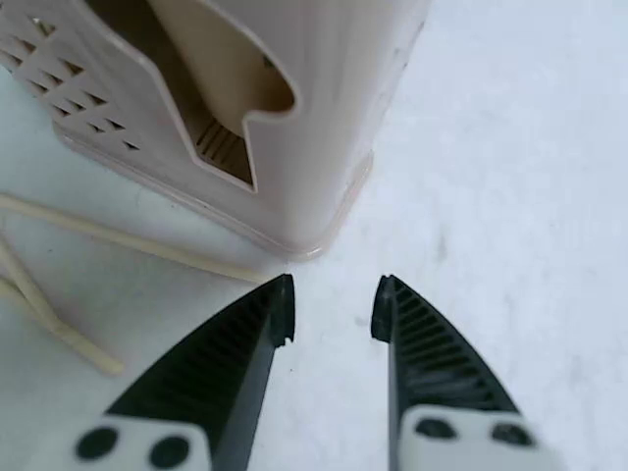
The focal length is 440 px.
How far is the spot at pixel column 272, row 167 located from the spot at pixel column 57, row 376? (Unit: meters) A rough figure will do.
Approx. 0.13m

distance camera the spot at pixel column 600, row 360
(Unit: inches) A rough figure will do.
Approx. 8in

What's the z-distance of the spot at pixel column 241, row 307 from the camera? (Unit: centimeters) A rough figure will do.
Approx. 12cm

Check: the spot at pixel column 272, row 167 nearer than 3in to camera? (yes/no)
No

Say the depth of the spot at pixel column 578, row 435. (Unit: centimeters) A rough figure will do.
Approx. 19cm

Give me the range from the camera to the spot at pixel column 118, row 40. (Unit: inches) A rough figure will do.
Approx. 4in

